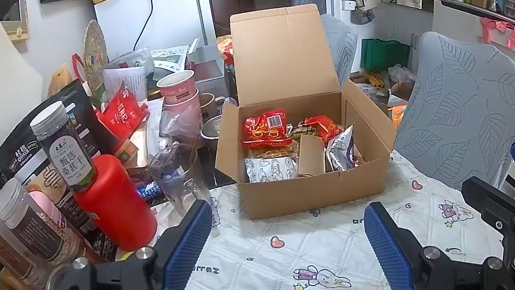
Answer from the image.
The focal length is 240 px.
1. Would you mind estimating how wide the box at (285, 69) is? Use centimetres. Return JSON.
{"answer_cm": 27.6}
2. Tell me the distance between the camera and the box at (285, 69). Use centimetres. Return JSON.
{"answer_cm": 53.3}
